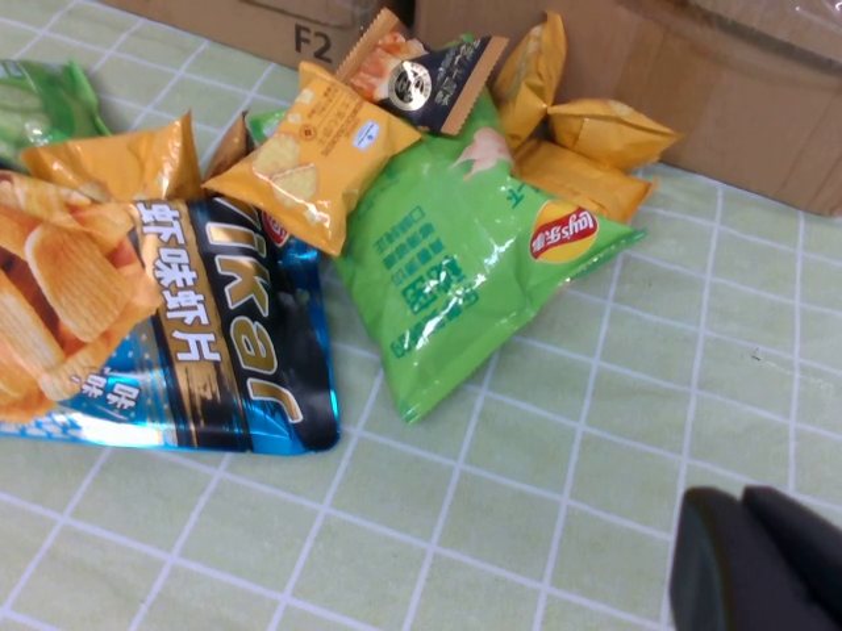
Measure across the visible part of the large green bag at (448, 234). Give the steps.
Real span ≈ 9.9 cm
Endpoints: (389, 163), (523, 325)
Span in the image = sqrt((523 - 389)^2 + (325 - 163)^2) = 210 px
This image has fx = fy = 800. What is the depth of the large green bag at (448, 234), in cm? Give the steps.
Distance = focal length * real span / span in the image = 800 * 9.9 / 210 = 37.7 cm
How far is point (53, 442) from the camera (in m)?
0.346
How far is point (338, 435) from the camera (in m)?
0.358
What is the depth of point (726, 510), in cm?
10.5
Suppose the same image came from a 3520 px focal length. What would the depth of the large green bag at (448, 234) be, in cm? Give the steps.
Distance = focal length * real span / span in the image = 3520 * 9.9 / 210 = 165.9 cm
